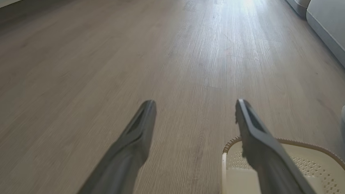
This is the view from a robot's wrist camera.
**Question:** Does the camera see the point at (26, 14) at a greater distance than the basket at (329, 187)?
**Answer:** Yes.

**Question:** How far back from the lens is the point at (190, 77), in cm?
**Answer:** 90.6 centimetres.

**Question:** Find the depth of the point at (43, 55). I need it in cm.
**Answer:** 102.3 centimetres.

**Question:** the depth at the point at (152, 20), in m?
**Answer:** 1.394 metres.

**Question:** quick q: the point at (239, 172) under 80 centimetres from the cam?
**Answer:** Yes.

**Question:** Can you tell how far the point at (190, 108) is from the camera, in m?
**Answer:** 0.760 metres.

